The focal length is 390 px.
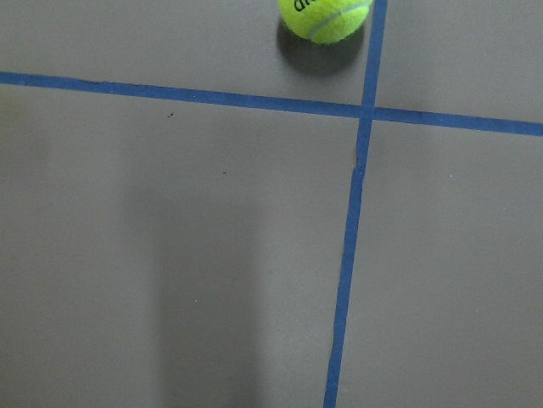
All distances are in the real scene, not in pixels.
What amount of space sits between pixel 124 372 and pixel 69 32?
0.293 metres

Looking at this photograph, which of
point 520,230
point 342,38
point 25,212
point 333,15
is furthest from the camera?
point 25,212

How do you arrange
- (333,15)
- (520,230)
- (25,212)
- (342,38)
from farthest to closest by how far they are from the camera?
(25,212) → (520,230) → (342,38) → (333,15)

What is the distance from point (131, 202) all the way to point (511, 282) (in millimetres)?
318

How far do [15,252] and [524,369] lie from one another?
442 millimetres

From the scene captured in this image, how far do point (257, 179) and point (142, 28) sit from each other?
0.155 metres

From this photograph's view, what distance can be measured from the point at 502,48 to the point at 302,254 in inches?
8.82

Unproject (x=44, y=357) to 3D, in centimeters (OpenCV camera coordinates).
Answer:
(-20.3, 13.8, 34.8)

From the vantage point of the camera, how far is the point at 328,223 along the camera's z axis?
322 millimetres

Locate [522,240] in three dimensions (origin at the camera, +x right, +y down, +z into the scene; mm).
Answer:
(199, 30, 312)

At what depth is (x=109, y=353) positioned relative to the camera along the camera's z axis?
1.127 feet

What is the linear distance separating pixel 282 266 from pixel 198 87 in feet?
0.533

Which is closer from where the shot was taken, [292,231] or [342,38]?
[342,38]

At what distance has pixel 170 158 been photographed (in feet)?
1.072

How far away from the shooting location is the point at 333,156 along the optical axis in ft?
1.041

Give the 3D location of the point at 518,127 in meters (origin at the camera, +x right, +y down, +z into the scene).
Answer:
(0.192, -0.058, 0.305)

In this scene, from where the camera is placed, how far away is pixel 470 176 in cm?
31.1

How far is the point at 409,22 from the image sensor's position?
0.305 metres

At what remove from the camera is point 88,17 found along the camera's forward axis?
1.059 feet

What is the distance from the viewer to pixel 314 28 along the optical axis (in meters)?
0.267

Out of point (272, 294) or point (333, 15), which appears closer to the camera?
point (333, 15)

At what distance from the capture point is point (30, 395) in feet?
1.155
